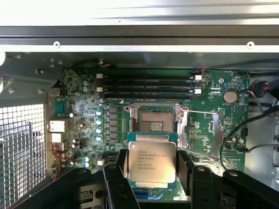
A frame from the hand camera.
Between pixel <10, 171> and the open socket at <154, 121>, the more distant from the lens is the open socket at <154, 121>.
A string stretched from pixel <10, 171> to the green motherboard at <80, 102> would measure 135 millimetres.
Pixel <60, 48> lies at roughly 127 millimetres from the camera.
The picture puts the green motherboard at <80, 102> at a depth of 287 millimetres.
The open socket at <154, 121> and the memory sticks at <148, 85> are 60 millimetres apart.
